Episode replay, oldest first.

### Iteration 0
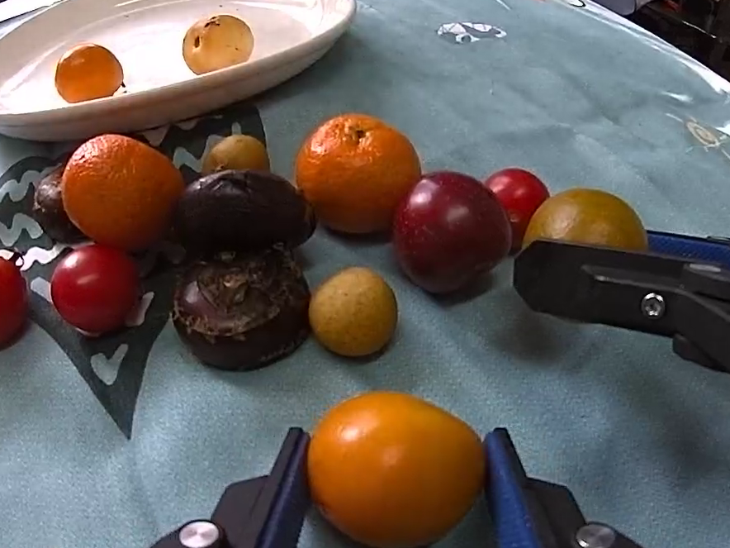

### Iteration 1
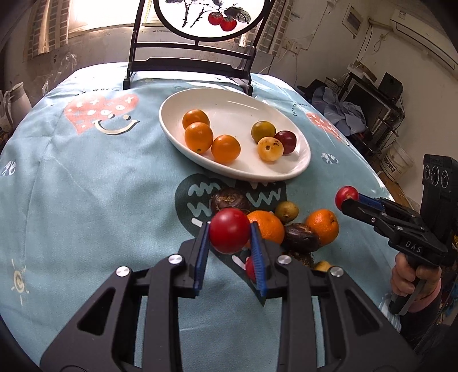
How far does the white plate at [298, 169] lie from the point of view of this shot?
23.2 cm

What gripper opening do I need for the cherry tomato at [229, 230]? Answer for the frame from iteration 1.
2.7 cm

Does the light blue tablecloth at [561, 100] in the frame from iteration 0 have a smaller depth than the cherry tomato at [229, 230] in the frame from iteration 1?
no

